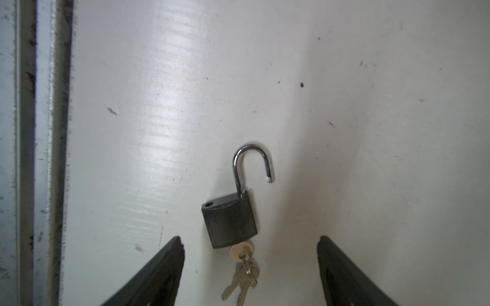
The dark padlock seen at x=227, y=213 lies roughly 2.4 cm from the fingertips.
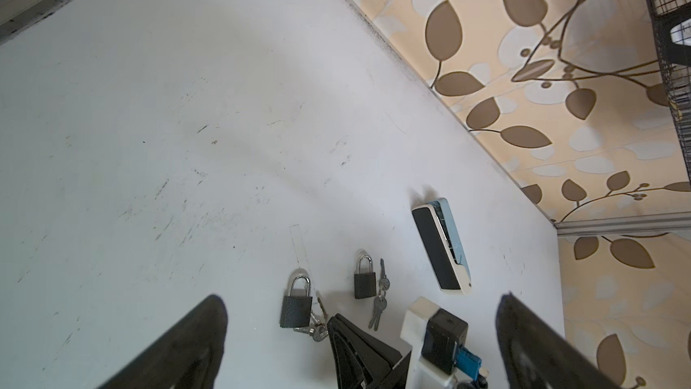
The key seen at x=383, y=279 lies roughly 32.0 cm from the fingertips.
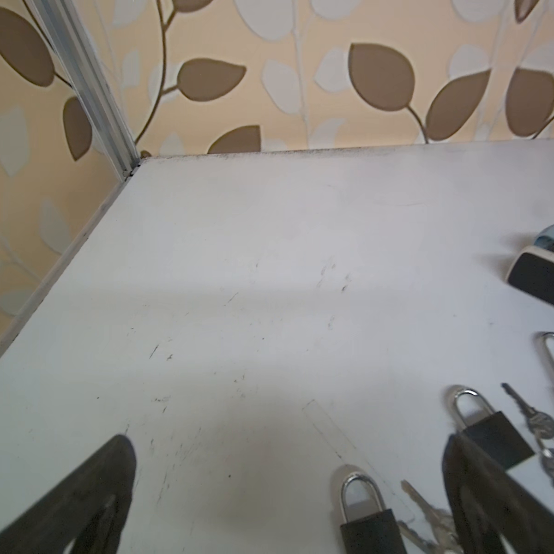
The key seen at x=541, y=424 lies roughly 21.1 cm from the fingertips.
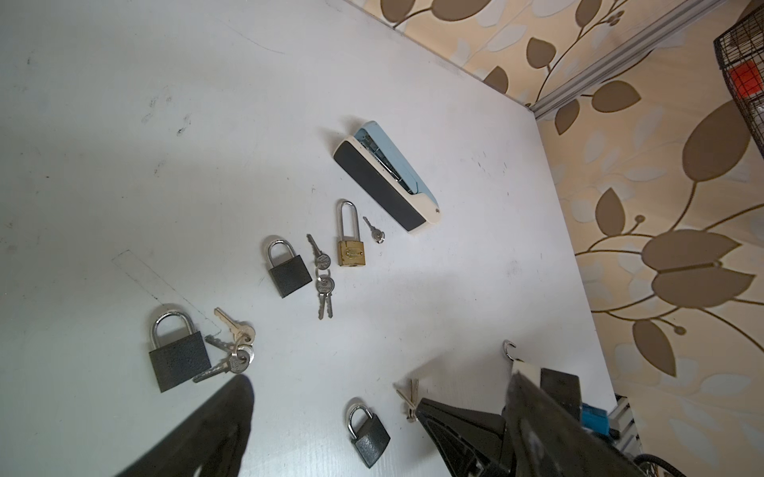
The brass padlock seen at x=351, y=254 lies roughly 20.7 cm from the fingertips.
